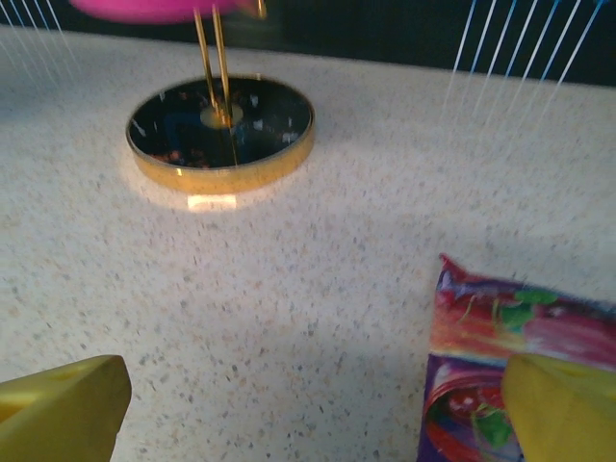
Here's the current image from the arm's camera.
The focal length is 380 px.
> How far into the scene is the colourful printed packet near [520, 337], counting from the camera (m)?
In this image, the depth of the colourful printed packet near [520, 337] is roughly 0.167 m.
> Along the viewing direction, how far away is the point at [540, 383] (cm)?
The camera is separated from the point at [540, 383] by 8.0 cm.
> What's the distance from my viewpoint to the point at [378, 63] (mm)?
Measured from the camera, the point at [378, 63] is 428 mm away.
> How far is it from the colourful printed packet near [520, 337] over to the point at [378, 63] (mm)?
The colourful printed packet near [520, 337] and the point at [378, 63] are 356 mm apart.
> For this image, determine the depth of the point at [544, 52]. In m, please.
Along the camera's viewing axis, the point at [544, 52] is 0.386 m out.
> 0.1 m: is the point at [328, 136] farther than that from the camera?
yes
